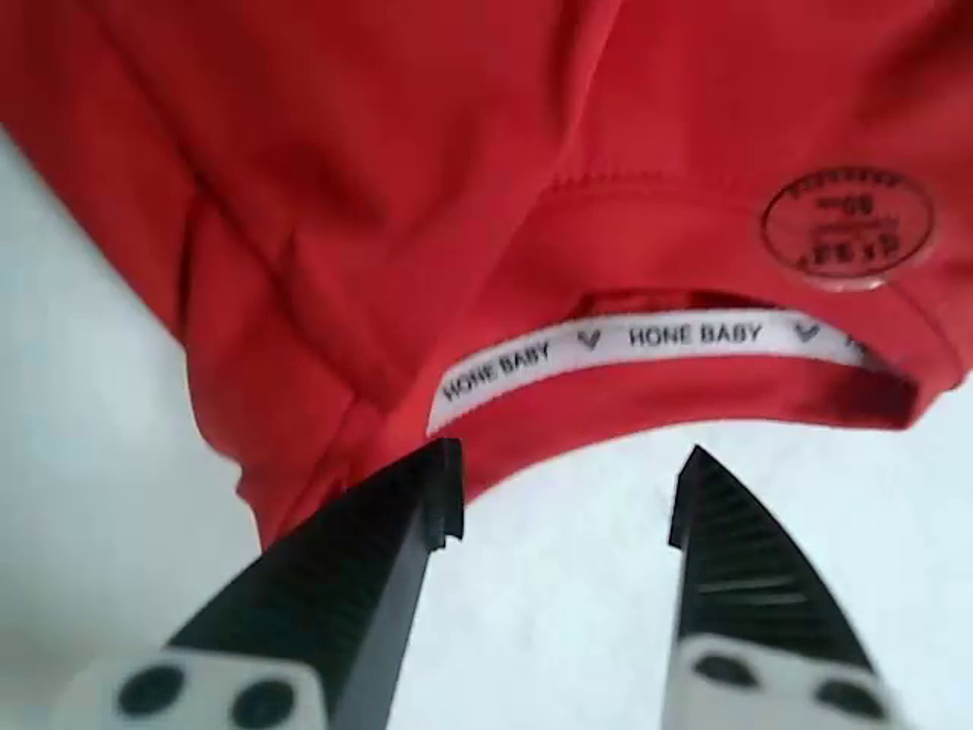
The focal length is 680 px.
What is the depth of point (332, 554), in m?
0.099
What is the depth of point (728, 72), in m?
0.143
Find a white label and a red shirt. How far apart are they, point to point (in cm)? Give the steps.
White label: pixel (715, 333), depth ≈ 15.7 cm
Red shirt: pixel (353, 196), depth ≈ 14.2 cm
Offset in the image plane ≈ 8.4 cm
Depth offset = 15.7 - 14.2 = 1.5 cm
Total distance = √(offset in the image plane² + depth offset²) = √(8.4² + 1.5²) = 8.5 cm
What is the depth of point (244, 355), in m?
0.149
